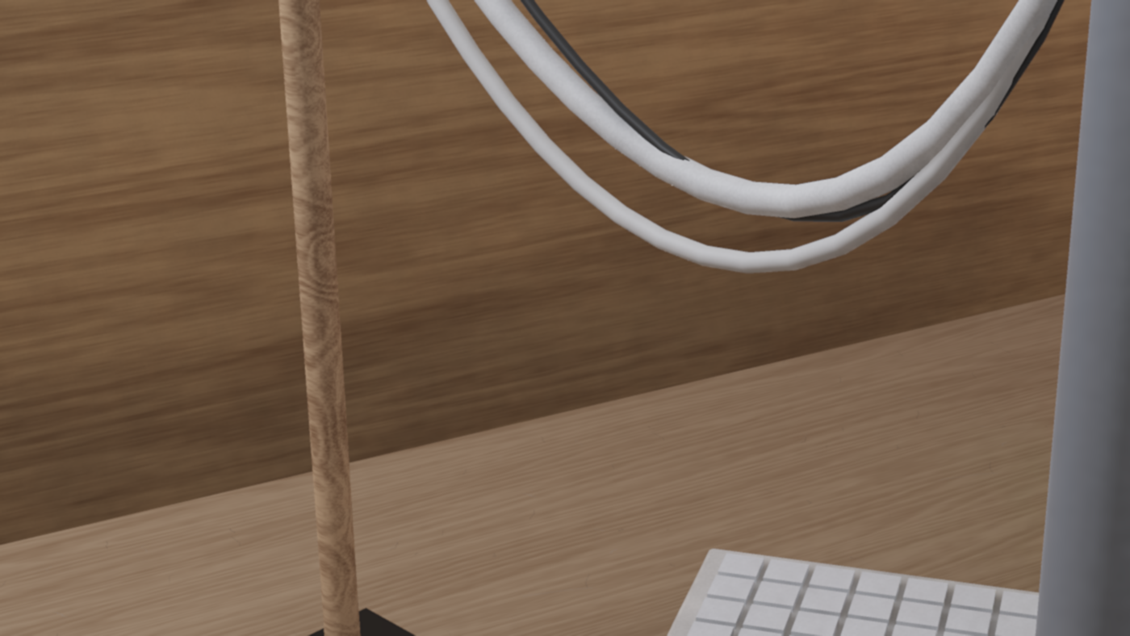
> Compute the depth of the spot at pixel column 929, row 217 in camera coordinates. Tell me briefly.
Roughly 118.6 cm from the viewpoint.
> How big is the depth gap between the spot at pixel column 728, row 351 and the spot at pixel column 1108, row 204? Tell me briefly.
73.7 cm more distance.
> depth check: the spot at pixel column 315, row 573 beyond the spot at pixel column 349, row 607? Yes or no?
Yes.
> At what distance from the camera does the spot at pixel column 733, row 602 appear? Answer in a sentence.
That's 75.7 cm.
